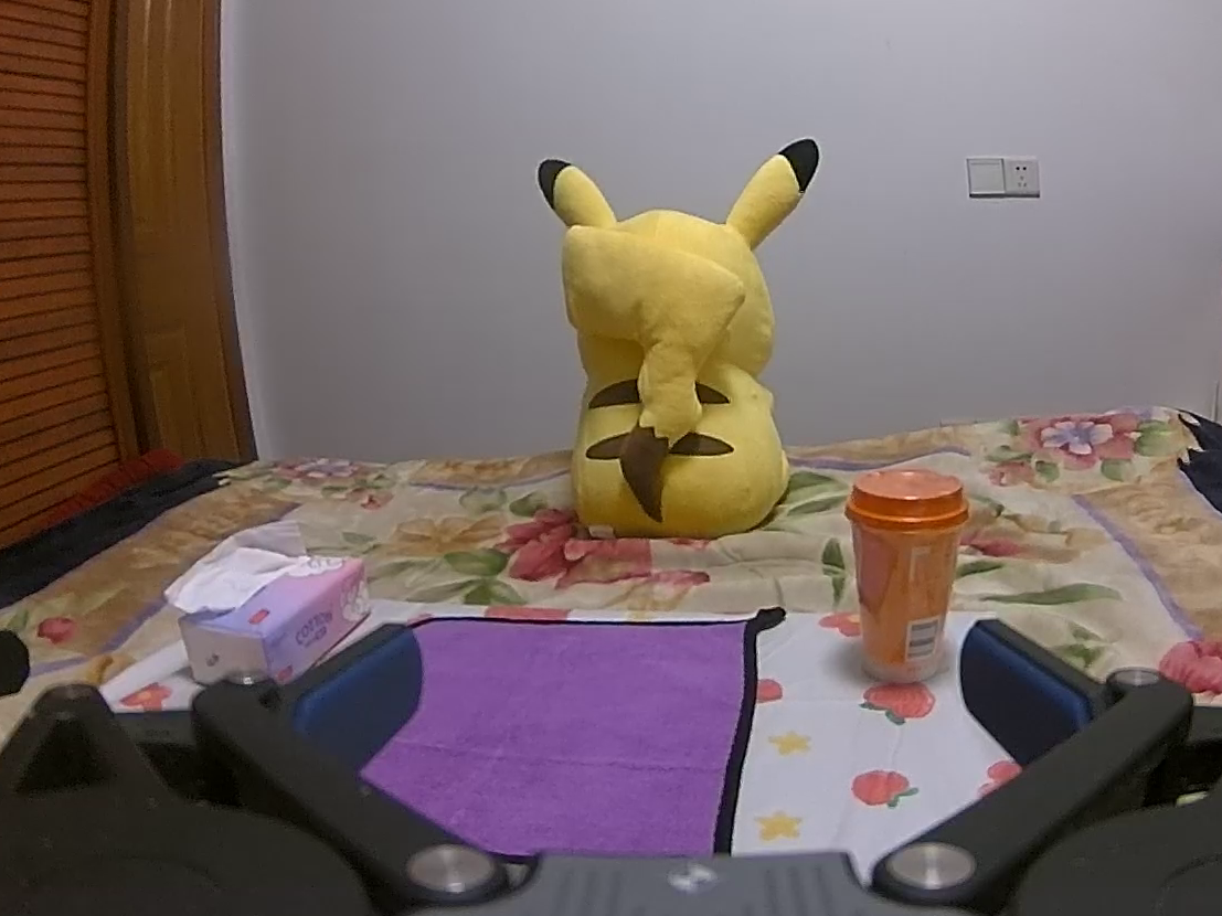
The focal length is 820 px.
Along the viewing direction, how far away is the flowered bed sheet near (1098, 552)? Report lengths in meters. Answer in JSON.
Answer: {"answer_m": 0.752}
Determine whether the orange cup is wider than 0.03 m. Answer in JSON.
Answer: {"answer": true}
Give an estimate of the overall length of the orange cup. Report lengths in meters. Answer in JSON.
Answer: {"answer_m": 0.149}
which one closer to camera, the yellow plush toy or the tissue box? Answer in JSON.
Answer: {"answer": "tissue box"}
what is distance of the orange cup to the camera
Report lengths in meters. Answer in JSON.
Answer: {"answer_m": 0.509}
